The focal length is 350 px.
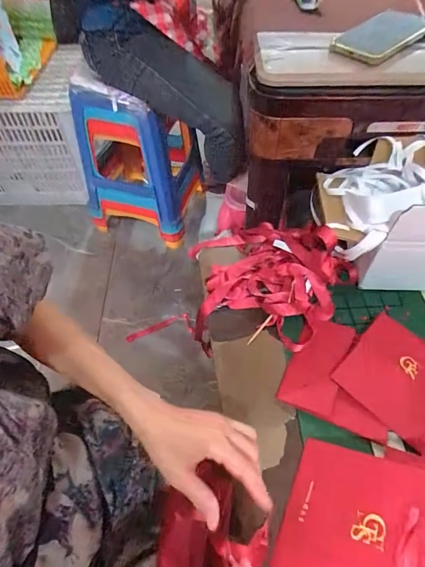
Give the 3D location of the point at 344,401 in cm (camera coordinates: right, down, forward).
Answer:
(17.0, 15.2, 45.3)

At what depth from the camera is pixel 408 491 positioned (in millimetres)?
342

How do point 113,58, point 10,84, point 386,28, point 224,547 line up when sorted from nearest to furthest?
point 224,547
point 386,28
point 113,58
point 10,84

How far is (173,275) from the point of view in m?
1.227

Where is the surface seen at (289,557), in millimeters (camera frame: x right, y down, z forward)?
(79, 282, 360)

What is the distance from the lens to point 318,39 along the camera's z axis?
1.653 ft

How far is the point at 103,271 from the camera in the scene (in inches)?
50.35

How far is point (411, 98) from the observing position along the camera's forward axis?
467mm

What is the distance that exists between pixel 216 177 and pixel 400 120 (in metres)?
0.832

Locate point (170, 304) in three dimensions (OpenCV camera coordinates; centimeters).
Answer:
(-13.9, 6.8, 116.7)

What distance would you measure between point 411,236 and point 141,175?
126.9 centimetres

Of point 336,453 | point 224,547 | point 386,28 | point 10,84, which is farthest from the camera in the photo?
point 10,84

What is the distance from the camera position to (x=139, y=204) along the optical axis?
1184 millimetres

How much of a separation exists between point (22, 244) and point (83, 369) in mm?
156

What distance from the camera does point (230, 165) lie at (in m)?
1.195

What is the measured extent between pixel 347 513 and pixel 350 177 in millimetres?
426

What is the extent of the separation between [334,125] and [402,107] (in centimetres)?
8.9

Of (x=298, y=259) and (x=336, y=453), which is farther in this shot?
(x=298, y=259)

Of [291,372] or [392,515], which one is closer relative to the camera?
[392,515]

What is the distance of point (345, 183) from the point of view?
51.9 centimetres

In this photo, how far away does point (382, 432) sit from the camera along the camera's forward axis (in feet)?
1.435

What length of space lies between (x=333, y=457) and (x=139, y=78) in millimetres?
936
